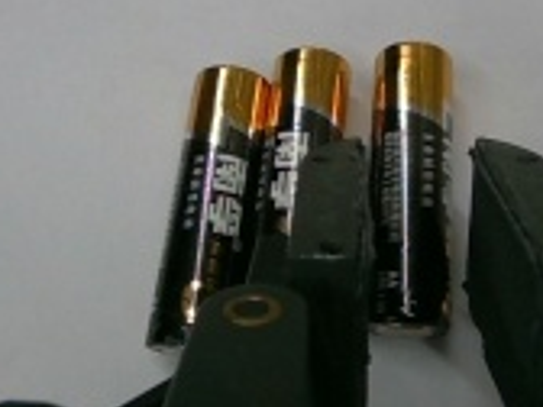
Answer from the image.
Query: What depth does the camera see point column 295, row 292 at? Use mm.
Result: 73 millimetres.
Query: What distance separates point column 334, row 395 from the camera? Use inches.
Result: About 3.0 inches from the camera.
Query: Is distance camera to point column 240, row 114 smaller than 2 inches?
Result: no
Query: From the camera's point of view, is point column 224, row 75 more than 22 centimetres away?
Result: no
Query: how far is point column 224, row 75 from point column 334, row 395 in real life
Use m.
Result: Just about 0.059 metres.
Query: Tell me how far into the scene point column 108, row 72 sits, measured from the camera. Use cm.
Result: 14.6 centimetres.
